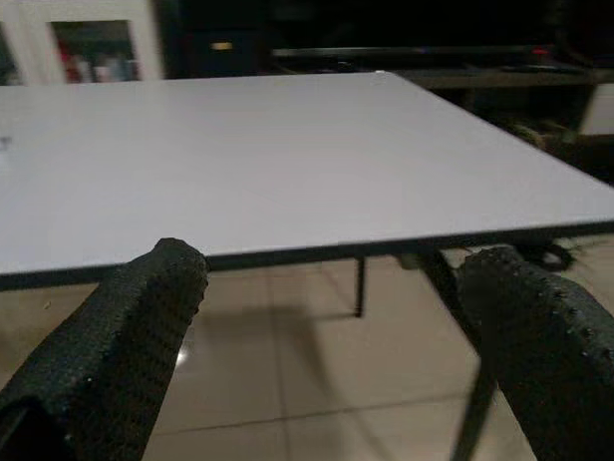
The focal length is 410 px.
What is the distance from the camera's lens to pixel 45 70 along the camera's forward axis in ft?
3.86

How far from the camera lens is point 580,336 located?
0.07 m

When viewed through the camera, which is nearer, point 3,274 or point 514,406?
point 514,406

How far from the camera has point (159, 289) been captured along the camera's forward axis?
0.08 m

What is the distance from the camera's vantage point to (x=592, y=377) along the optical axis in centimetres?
6.2

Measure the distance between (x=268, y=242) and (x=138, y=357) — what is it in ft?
0.73

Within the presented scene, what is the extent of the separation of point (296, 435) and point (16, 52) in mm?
1271

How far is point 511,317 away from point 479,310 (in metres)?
0.01

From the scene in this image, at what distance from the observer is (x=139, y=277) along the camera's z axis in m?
0.08

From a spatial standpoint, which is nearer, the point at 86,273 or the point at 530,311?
the point at 530,311

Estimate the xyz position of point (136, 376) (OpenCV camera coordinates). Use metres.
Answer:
(-0.029, 0.025, 0.069)

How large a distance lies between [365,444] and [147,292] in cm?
89.6

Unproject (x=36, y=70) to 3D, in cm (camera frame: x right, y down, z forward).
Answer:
(-79.5, -47.0, 117.3)

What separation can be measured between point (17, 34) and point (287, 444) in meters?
1.29

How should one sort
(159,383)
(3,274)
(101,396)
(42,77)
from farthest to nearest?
(42,77), (3,274), (159,383), (101,396)

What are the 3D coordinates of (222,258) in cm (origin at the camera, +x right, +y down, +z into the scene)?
(-5.9, 2.0, 28.2)

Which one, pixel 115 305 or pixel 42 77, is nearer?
pixel 115 305

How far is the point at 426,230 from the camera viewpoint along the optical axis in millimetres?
303

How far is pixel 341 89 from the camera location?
2.437 feet

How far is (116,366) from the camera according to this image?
0.06m

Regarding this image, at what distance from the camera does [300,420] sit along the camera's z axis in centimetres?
89.2

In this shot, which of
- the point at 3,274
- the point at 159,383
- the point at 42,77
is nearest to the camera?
the point at 159,383
